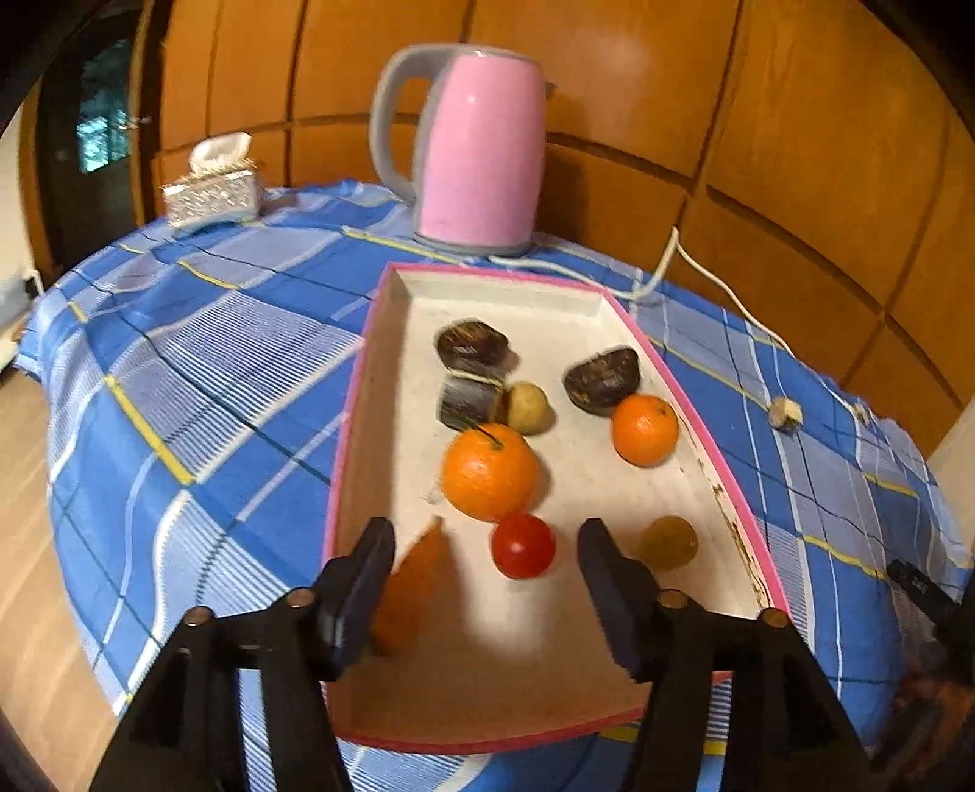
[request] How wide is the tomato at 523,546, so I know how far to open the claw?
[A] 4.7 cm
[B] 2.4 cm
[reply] B
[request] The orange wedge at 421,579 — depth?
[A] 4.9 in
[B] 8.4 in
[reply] A
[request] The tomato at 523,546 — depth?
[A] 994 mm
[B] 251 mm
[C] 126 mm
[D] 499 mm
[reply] C
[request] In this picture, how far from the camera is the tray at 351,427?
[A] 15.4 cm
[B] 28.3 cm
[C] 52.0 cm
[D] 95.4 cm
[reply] A
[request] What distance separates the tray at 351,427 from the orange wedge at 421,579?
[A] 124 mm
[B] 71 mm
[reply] B
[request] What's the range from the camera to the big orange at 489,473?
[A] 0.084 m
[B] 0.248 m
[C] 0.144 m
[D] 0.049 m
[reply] C
